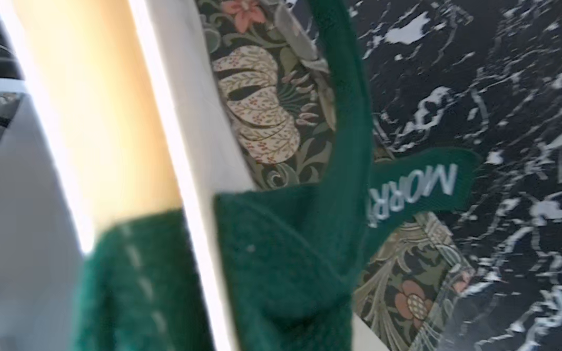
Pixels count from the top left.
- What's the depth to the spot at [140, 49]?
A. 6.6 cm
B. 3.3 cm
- A
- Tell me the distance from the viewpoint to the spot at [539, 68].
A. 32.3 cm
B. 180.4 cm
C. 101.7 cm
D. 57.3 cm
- A
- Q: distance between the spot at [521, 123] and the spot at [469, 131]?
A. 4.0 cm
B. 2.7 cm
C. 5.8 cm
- A
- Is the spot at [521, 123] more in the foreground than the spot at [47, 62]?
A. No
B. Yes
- A
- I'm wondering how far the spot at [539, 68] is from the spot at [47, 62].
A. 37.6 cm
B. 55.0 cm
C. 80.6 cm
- A
